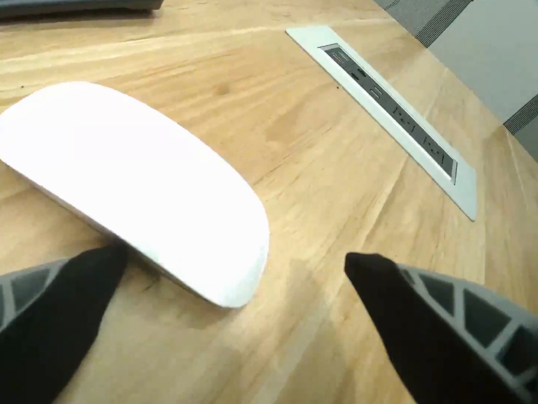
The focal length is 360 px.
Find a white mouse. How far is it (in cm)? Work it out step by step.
Pixel: (114, 161)
Opposite edges: (22, 99), (265, 260)
Size in the image = √((265 - 22)² + (260 - 99)²) = 291 px
Real size ≈ 10.4 cm
Depth = focal length × real size / size in the image = 360 × 10.4 / 291 = 12.9 cm
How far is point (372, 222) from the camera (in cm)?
21.3
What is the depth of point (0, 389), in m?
0.06
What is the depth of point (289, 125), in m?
0.23
